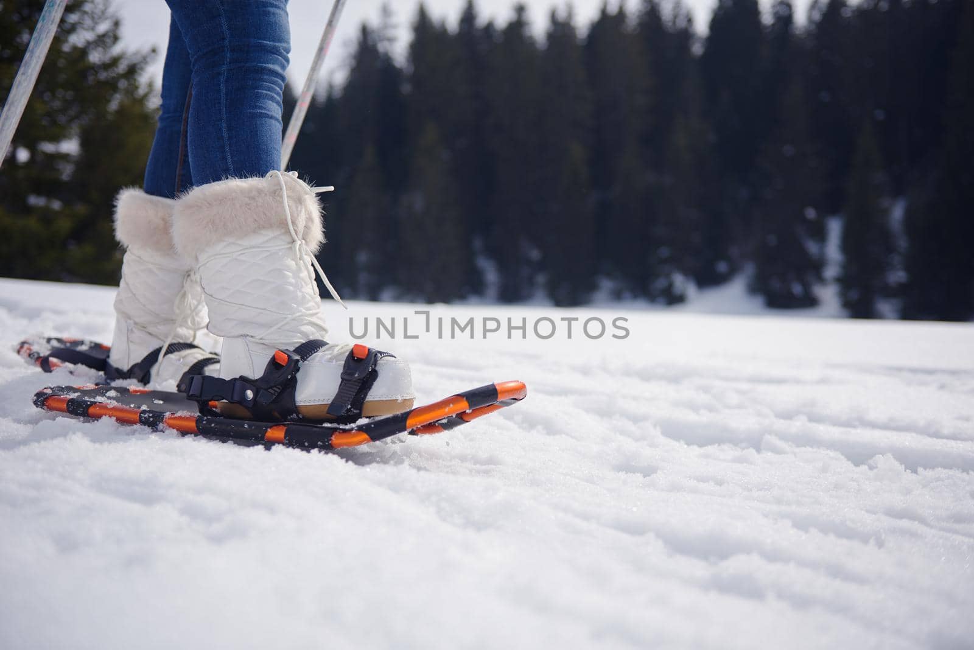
Prompt: Camera distance of the white winter boot @ <277, 308> in cm? Roughly is fine. Digits only.
Response: 77

Prompt: For my depth test, please say which of the point at <296, 374> and the point at <129, 230> is the farther object.
Response: point at <129, 230>

Prompt: How far away does the fur trim on boot @ <246, 213> sit from the point where this was shot in cm? Roughly is fine. Digits only.
Response: 76

